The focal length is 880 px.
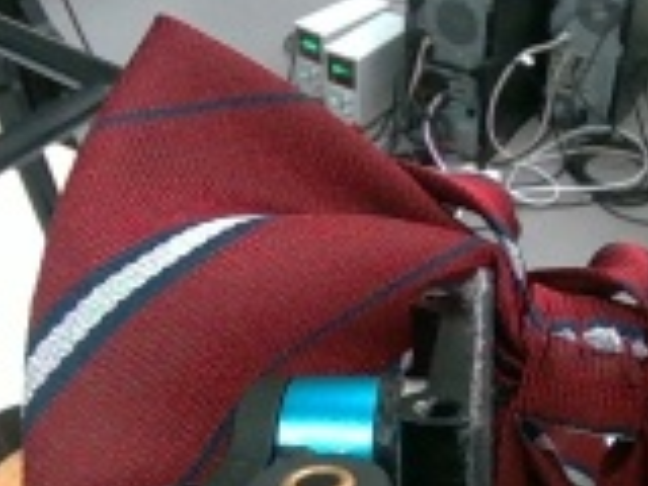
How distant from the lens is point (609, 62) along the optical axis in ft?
5.109

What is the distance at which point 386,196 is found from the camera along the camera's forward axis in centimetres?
10.4

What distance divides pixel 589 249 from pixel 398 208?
54.87 inches

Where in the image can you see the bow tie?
(192, 313)

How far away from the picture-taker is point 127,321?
0.097 meters

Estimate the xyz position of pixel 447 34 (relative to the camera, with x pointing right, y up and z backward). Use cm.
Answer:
(21.1, 35.2, -150.3)

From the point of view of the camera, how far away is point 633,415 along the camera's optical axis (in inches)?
3.58

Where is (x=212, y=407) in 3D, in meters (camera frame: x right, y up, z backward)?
(-0.011, -0.017, -0.096)

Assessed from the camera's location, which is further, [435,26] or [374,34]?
[374,34]

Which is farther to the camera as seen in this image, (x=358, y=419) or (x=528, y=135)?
(x=528, y=135)

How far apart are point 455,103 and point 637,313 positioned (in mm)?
1505

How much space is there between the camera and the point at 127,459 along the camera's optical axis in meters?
0.096

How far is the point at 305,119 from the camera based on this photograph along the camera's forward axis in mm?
103

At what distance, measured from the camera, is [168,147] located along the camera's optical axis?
104 millimetres

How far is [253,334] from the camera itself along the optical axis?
0.313 ft

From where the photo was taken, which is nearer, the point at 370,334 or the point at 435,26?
the point at 370,334

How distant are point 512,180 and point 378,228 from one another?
150.6cm
